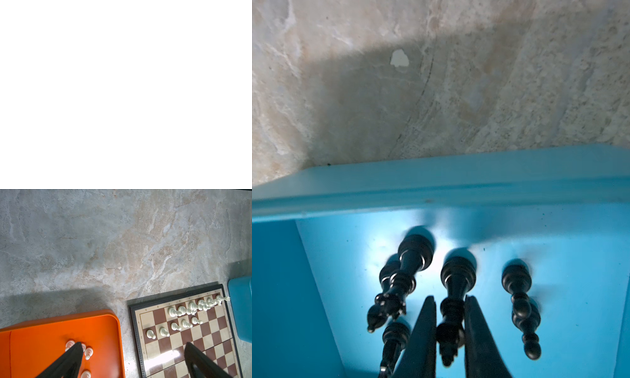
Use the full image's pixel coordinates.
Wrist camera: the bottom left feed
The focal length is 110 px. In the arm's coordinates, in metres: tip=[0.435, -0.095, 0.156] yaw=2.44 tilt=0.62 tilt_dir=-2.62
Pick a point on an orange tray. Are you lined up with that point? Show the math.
Orange tray: pixel (49, 328)
Going straight down, the gripper lands at: (119, 324)
Gap right in the image ≈ -0.124 m
Gap up in the image ≈ -0.010 m
Image right, in the arm's axes = (cos(yaw), sin(yaw)) = (cos(2.44), sin(2.44)) = (-0.764, 0.645)
Image up, in the arm's axes = (-sin(yaw), cos(yaw)) = (-0.645, -0.764)
Move = gap right × image right + gap up × image up = -0.124 × (-0.764, 0.645) + (-0.010) × (-0.645, -0.764) = (0.101, -0.072) m
Goal = tip + move = (0.435, -0.095) + (0.101, -0.072) = (0.536, -0.167) m
Distance to move = √(0.101² + (-0.072)²) = 0.124 m
Lined up (within 0.02 m)? 0.124 ≥ 0.02, so no
